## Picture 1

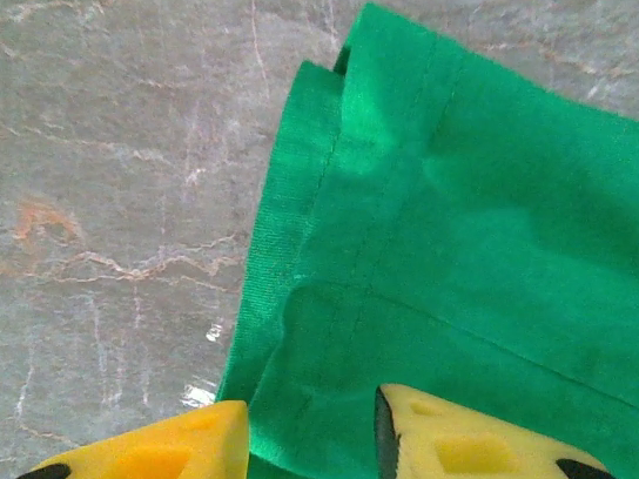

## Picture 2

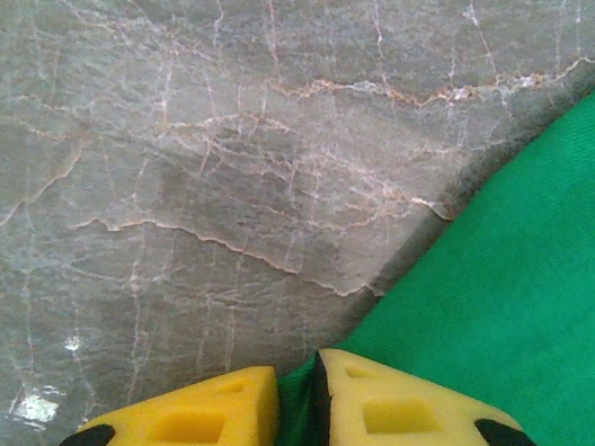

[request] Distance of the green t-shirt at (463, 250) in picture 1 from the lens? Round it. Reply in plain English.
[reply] From the lens, the green t-shirt at (463, 250) in picture 1 is about 11 centimeters away.
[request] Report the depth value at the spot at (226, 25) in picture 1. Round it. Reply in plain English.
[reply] The spot at (226, 25) in picture 1 appears at a camera distance of 12 centimeters.
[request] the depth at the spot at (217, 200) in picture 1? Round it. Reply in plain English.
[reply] The distance between the lens and the spot at (217, 200) in picture 1 is 12 centimeters.
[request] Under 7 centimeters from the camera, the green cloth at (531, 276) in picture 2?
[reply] Nope.
